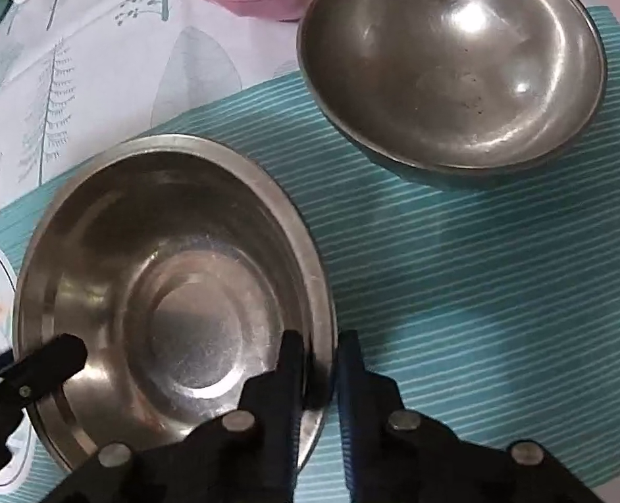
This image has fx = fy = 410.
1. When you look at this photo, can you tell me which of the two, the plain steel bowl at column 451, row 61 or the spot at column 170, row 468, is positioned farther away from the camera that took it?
plain steel bowl at column 451, row 61
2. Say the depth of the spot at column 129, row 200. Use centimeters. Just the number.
16.3
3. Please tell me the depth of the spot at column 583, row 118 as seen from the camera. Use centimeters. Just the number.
9.8
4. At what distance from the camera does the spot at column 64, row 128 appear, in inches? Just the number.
9.2
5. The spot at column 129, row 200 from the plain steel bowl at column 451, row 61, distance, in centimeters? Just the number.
14.8
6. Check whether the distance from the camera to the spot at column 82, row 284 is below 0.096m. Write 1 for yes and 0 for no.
0
